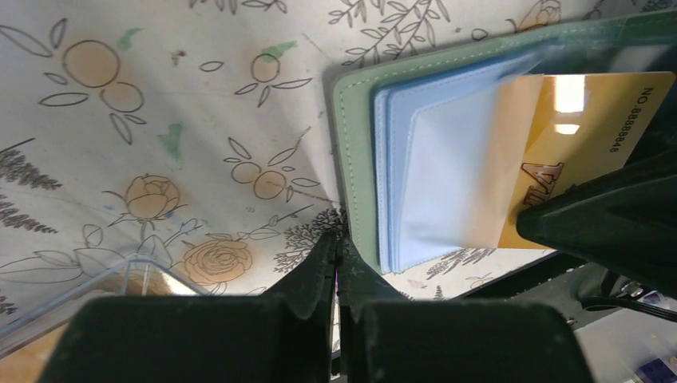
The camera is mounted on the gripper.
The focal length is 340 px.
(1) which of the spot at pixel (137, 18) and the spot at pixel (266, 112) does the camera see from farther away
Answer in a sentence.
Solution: I think the spot at pixel (266, 112).
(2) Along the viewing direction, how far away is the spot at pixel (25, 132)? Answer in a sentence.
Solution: The spot at pixel (25, 132) sits about 4 inches away.
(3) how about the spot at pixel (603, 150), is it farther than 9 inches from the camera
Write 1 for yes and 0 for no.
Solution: 0
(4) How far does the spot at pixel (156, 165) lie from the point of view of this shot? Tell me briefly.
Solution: Roughly 4 inches from the viewpoint.
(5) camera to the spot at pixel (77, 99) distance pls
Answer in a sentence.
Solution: The camera is 4 inches from the spot at pixel (77, 99).
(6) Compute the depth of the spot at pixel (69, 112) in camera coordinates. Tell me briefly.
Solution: Looks like 4 inches.
